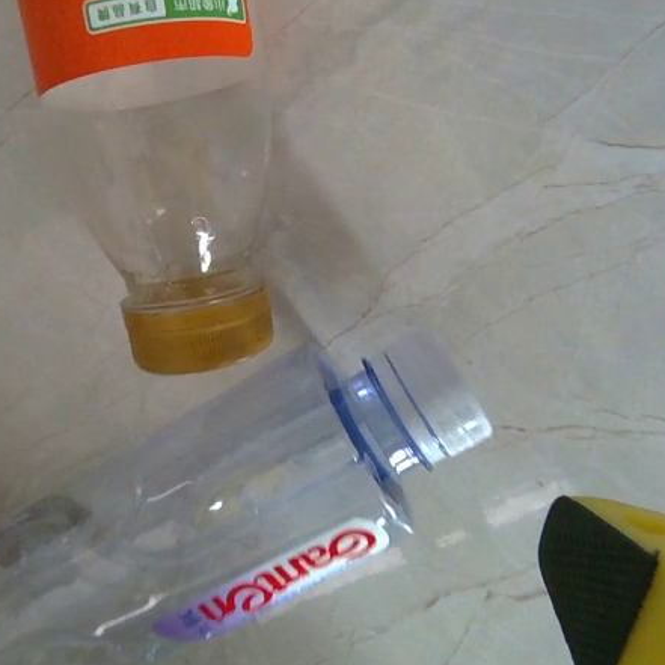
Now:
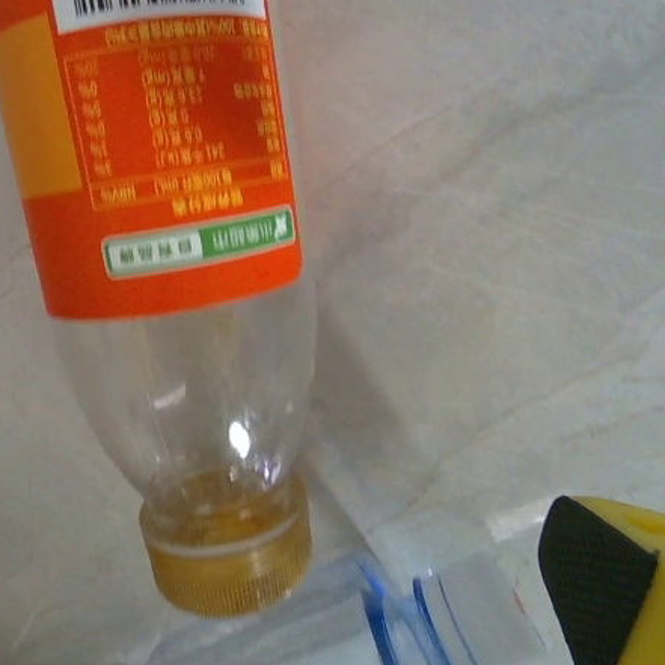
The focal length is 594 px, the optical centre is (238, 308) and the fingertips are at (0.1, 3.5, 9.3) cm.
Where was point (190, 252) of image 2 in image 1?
[155, 11]
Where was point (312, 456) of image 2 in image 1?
[276, 274]
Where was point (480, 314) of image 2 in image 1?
[419, 135]
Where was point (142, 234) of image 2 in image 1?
out of view
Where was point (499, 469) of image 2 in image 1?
[442, 277]
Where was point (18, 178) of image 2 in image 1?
out of view
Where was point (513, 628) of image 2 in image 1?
[449, 370]
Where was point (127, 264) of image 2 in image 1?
[104, 22]
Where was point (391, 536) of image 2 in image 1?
[348, 345]
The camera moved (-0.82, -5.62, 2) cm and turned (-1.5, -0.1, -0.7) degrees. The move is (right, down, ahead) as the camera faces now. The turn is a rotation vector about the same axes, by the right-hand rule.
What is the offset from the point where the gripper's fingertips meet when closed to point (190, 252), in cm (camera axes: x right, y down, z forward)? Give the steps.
Match in image 1: (155, 11)
Lens distortion: small
Without the rotation = (155, 11) rotated by (1.5, 0.1, 0.7) degrees = (159, -10)
Disparity in y = -10 − 252 = -262 px
Pixels from centre = -10 − 308 = -318 px
Depth = (focal length × move down − pixels from centre × move ahead) ÷ disparity = (594 × (-5.62) − (-318) × 2) ÷ (-262) = (-3338.28 − (-636)) ÷ (-262) = -2702.28 ÷ (-262) = 10.3 cm
Right of the camera = (x − centre x) × depth ÷ focal length = (190 − 238) × 10.3 ÷ 594 = -0.8 cm
Down from the camera = (y − centre y) × depth ÷ focal length = (252 − 308) × 10.3 ÷ 594 = -1.0 cm
From the fingertips = (right, down, depth) − fingertips = (-0.8, -1.0, 10.3) − (0.1, 3.5, 9.3) = (-0.9, -4.5, 1.0) cm
Between the fingers? no
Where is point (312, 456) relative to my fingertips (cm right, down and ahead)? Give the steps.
Match in image 1: (276, 274)
Lens distortion: small
Without the rotation = (276, 274) rotated by (1.5, 0.1, 0.7) degrees = (278, 259)
Disparity in y = 259 − 456 = -197 px
Pixels from centre = 259 − 308 = -49 px
Depth = (focal length × move down − pixels from centre × move ahead) ÷ disparity = (594 × (-5.62) − (-49) × 2) ÷ (-197) = (-3338.28 − (-98)) ÷ (-197) = -3240.28 ÷ (-197) = 16.4 cm
Right of the camera = (x − centre x) × depth ÷ focal length = (312 − 238) × 16.4 ÷ 594 = 2.0 cm
Down from the camera = (y − centre y) × depth ÷ focal length = (456 − 308) × 16.4 ÷ 594 = 4.1 cm
From the fingertips = (right, down, depth) − fingertips = (2.0, 4.1, 16.4) − (0.1, 3.5, 9.3) = (1.9, 0.6, 7.1) cm
Between the fingers? no
